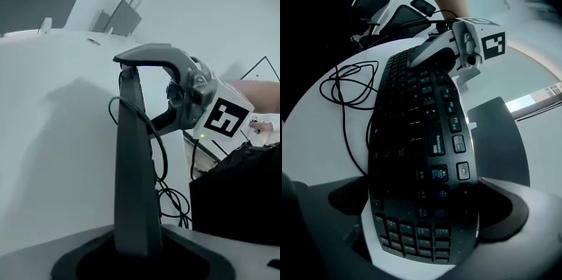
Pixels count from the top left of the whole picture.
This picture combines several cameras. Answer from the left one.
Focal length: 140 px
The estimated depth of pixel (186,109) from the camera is 215 mm.
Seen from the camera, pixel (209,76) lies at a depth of 184 mm.
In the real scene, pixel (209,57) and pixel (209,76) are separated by 1882 mm, point to point.
